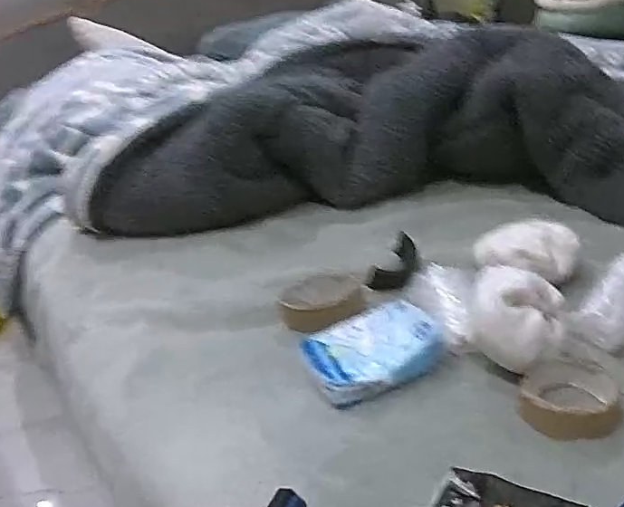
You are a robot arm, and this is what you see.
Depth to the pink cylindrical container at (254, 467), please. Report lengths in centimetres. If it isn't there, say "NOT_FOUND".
NOT_FOUND
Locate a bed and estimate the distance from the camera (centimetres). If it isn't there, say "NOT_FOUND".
(173, 391), 35.6 centimeters
